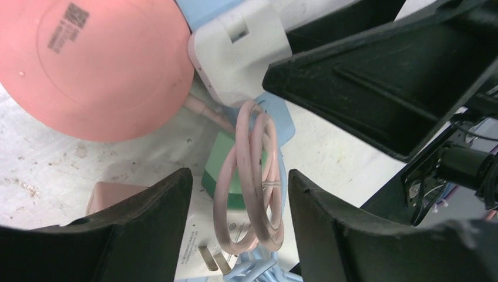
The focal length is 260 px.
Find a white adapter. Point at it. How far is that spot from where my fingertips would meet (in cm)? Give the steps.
Where the fingertips would meet: at (238, 173), depth ≈ 14.9 cm
White adapter: at (239, 42), depth ≈ 16.1 cm
Ahead = object depth - fingertip depth = 16.1 - 14.9 = 1.2 cm
Right of the fingertips ≈ 0.0 cm
Down from the fingertips ≈ -8.1 cm
Distance = sqrt(ahead^2 + right^2 + down^2) = sqrt(1.2^2 + 0.0^2 + (-8.1)^2) = 8.2 cm
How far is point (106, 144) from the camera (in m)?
0.180
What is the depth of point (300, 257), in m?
0.117
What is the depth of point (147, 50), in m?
0.150
